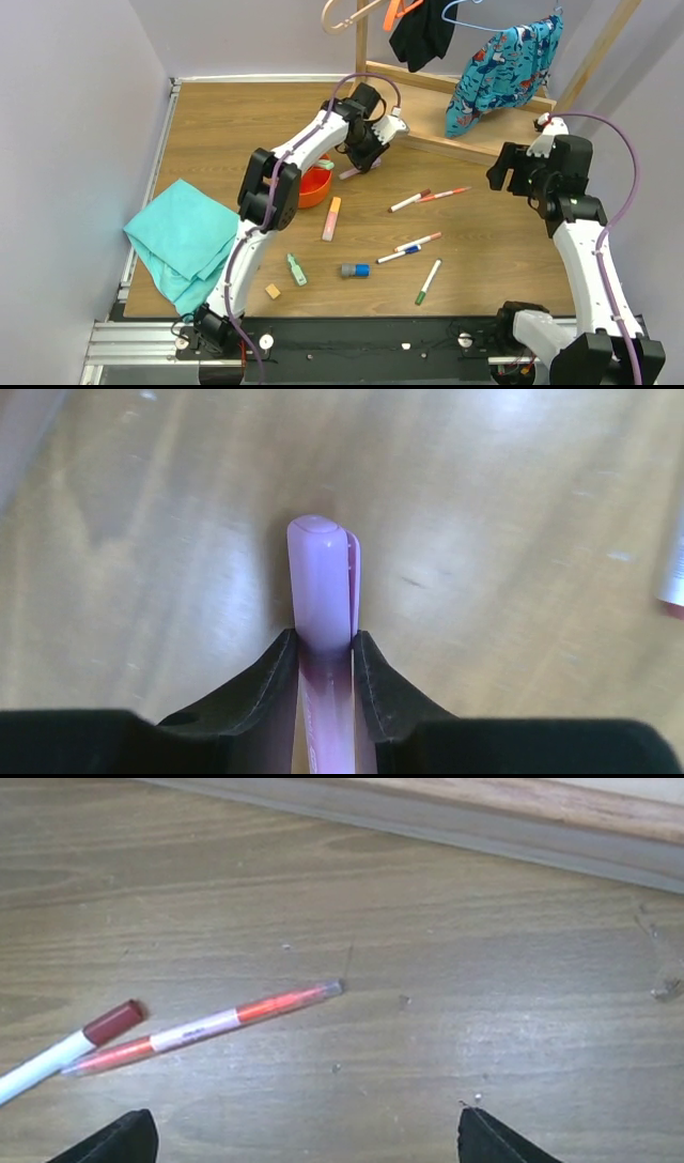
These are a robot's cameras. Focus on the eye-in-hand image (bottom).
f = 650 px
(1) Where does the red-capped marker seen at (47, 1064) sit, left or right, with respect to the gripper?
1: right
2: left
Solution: 2
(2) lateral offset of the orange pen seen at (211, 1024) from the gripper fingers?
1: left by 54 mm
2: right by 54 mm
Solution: 1
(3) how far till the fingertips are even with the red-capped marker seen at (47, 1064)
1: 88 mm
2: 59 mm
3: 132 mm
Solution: 3
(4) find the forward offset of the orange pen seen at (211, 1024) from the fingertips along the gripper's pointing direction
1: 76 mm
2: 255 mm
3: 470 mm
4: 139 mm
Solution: 4
